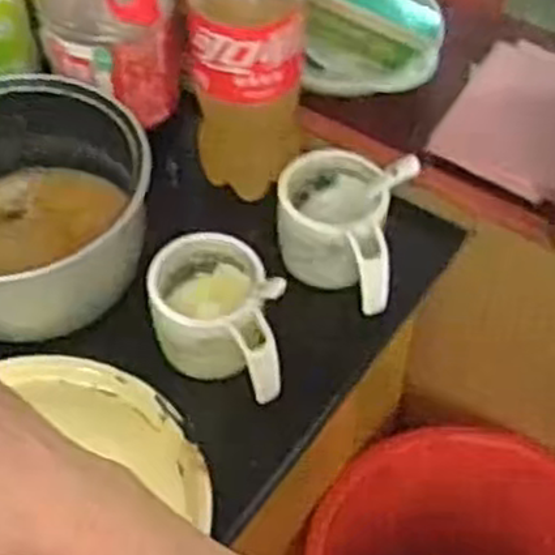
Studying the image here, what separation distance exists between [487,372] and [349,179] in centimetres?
25.0

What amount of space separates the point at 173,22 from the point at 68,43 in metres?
0.090

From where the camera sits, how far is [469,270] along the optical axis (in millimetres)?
836

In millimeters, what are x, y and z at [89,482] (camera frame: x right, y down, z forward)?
(-70, 76, 345)

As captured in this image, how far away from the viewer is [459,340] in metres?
0.873

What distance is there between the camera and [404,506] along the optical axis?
3.264 feet

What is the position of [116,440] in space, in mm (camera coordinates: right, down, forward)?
(-118, 120, 684)

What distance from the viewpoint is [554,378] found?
0.837 metres

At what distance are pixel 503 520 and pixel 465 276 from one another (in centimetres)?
26.7

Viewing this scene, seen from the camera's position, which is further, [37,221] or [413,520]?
[413,520]

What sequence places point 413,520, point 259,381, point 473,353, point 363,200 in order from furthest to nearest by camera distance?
point 413,520 → point 473,353 → point 363,200 → point 259,381

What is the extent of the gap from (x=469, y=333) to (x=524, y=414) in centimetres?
9.4

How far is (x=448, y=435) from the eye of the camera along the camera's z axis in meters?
0.968

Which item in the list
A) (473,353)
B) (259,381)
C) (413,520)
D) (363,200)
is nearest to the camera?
(259,381)

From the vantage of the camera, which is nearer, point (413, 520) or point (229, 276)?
point (229, 276)

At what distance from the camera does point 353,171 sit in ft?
2.404

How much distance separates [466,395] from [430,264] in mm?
178

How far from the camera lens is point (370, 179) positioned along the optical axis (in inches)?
28.51

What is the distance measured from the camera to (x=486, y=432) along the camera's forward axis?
94.5 centimetres

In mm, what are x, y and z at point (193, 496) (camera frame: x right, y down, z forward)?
(-58, 153, 647)

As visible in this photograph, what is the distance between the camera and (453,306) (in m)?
0.863

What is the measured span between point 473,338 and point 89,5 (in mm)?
439

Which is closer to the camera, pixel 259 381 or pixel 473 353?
pixel 259 381
